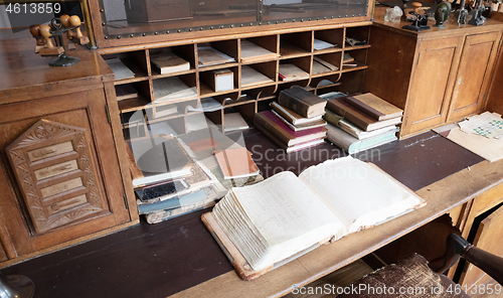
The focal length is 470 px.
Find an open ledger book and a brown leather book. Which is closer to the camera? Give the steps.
Open ledger book: pixel (303, 211), depth ≈ 129.5 cm
Brown leather book: pixel (358, 115), depth ≈ 175.2 cm
Depths: 129.5 < 175.2
Closer to the camera: open ledger book
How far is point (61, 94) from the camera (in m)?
1.102
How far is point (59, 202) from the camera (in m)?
1.188
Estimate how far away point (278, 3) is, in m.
1.619
